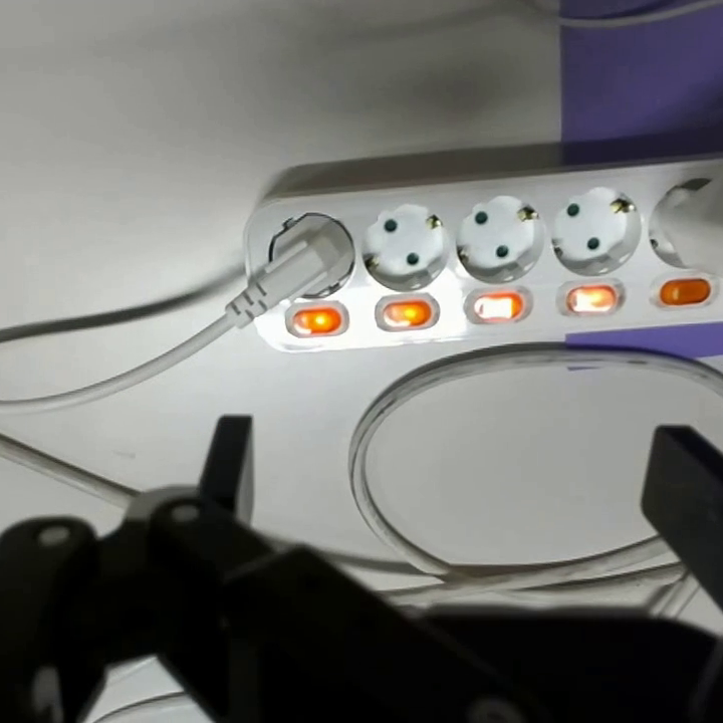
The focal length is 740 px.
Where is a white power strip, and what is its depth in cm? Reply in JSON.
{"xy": [555, 224], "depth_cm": 33.1}
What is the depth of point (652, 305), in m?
0.337
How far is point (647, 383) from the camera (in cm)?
38.9
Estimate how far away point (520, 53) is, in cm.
33.9
